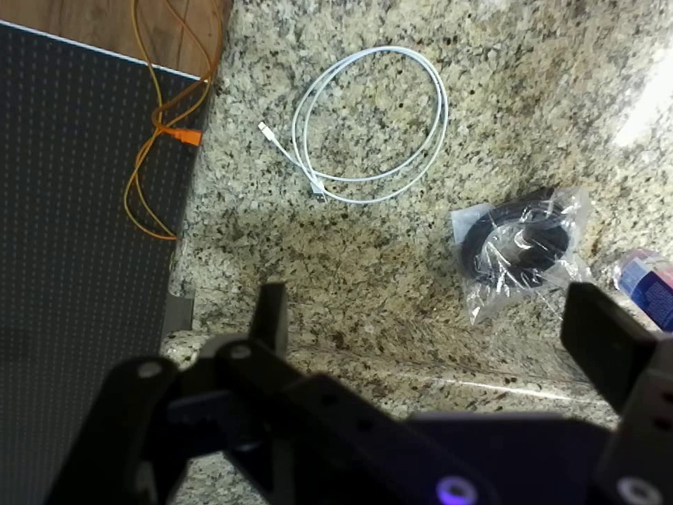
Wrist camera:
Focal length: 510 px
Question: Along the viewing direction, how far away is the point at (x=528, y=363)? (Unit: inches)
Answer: 28 inches.

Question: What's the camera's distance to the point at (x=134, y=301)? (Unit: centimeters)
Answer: 161 centimeters.

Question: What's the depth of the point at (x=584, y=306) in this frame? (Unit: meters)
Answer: 0.15 meters.

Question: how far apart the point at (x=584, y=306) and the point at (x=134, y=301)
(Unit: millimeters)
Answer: 1632 millimeters.

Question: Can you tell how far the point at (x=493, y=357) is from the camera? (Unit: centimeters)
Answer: 69 centimeters.

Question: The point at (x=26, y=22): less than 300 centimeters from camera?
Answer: Yes.

